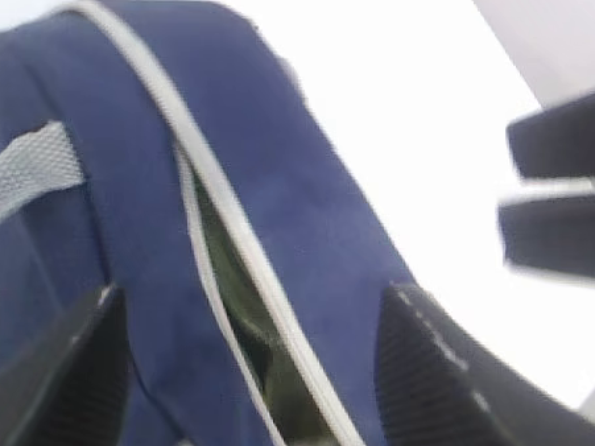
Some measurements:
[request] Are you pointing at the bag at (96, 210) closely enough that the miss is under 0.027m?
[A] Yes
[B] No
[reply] [B] No
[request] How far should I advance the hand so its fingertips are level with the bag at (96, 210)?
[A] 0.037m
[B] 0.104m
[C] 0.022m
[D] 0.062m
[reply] [D] 0.062m
